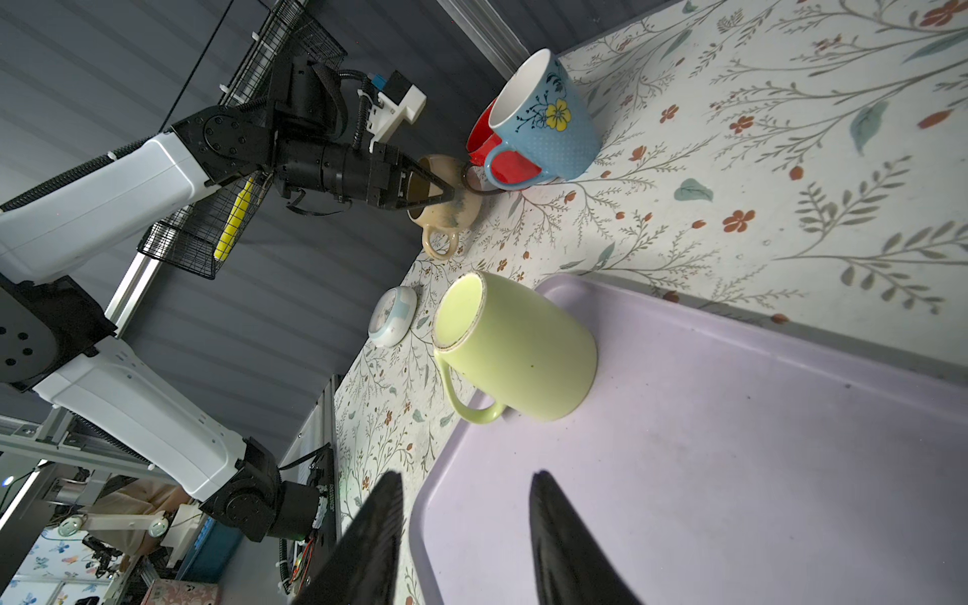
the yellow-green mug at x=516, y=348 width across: 11.8 cm
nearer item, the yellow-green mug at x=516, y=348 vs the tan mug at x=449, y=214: the yellow-green mug
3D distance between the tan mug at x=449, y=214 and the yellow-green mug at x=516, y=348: 28.7 cm
